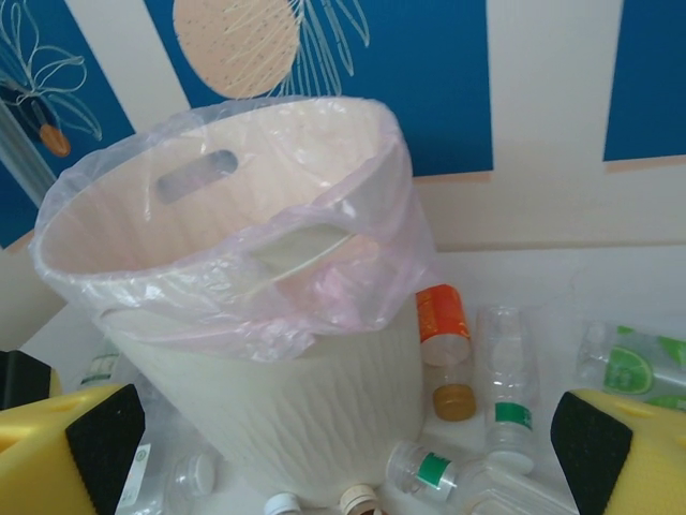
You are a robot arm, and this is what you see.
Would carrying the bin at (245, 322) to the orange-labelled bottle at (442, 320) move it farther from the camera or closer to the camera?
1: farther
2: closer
1: farther

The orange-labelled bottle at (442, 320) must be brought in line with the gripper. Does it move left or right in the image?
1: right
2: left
2: left

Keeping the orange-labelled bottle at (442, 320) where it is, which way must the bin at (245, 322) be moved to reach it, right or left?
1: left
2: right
2: right

